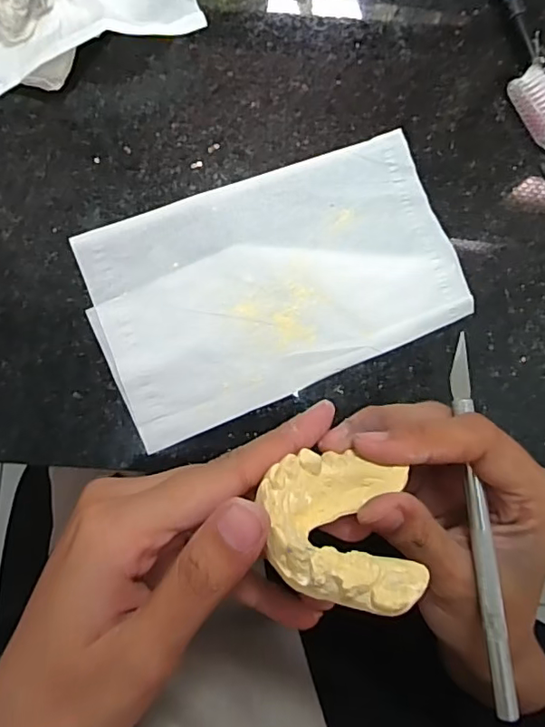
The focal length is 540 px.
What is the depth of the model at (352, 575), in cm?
17.0
